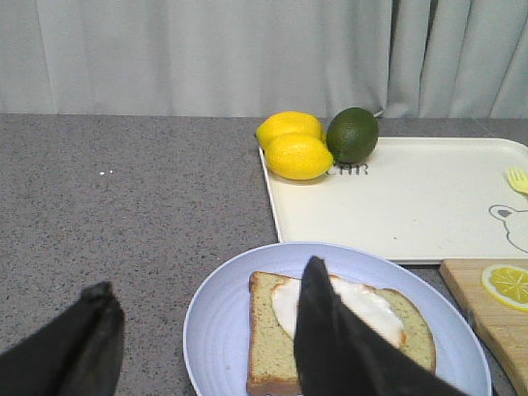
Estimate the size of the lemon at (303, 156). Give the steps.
True span ≈ 8.0 cm
Endpoints: (265, 156), (331, 156)
Span in pixels = 331 − 265 = 66 px
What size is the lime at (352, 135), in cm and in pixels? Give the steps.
True span ≈ 7.3 cm
Endpoints: (352, 107), (352, 163)
Span in pixels = 163 − 107 = 56 px
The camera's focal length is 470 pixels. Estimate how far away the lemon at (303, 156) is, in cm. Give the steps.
Depth = focal length × true span / span in pixels = 470 × 8.0 / 66 = 57.0 cm
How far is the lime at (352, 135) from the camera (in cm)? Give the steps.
Depth = focal length × true span / span in pixels = 470 × 7.3 / 56 = 61.3 cm
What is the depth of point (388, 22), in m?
0.678
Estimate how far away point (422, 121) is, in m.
0.769
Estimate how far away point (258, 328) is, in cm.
37.4
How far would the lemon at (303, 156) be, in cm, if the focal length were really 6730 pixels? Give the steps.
Depth = focal length × true span / span in pixels = 6730 × 8.0 / 66 = 815.8 cm
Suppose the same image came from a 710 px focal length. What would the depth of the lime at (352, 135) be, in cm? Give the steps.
Depth = focal length × true span / span in pixels = 710 × 7.3 / 56 = 92.6 cm
